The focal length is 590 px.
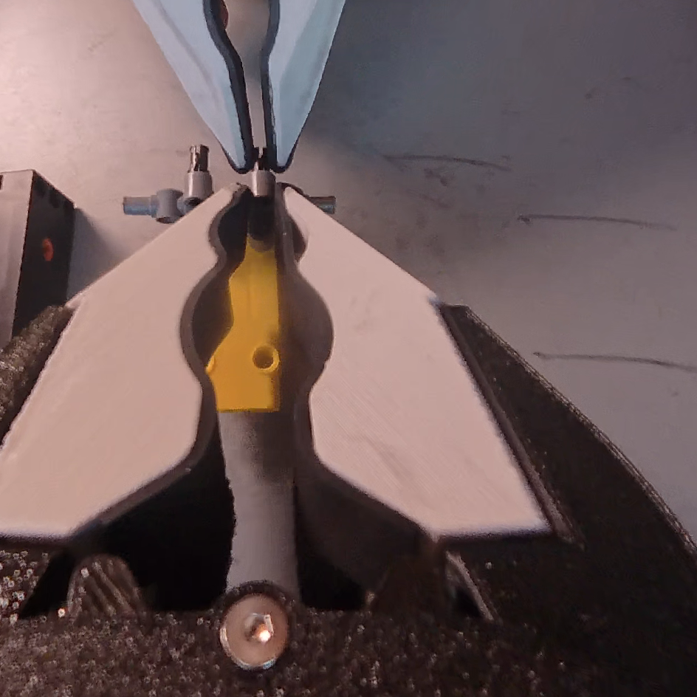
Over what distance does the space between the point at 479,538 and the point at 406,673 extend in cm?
1.9

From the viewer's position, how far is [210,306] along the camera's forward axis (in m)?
0.099

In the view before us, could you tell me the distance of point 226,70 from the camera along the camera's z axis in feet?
0.420

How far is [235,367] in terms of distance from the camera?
0.145m

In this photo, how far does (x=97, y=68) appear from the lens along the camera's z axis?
0.597 feet

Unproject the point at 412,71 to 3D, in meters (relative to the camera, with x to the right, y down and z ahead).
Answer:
(0.019, -0.087, 0.176)

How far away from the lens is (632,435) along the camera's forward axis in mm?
156

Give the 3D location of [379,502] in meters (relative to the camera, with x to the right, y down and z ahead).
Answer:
(0.003, 0.016, 0.072)

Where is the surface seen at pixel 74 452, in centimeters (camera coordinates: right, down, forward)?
(-3.4, 1.2, 7.1)

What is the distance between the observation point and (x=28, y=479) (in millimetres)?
68

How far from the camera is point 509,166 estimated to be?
6.67 inches

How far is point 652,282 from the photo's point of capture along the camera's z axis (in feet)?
0.532

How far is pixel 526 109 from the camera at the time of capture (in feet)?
0.563
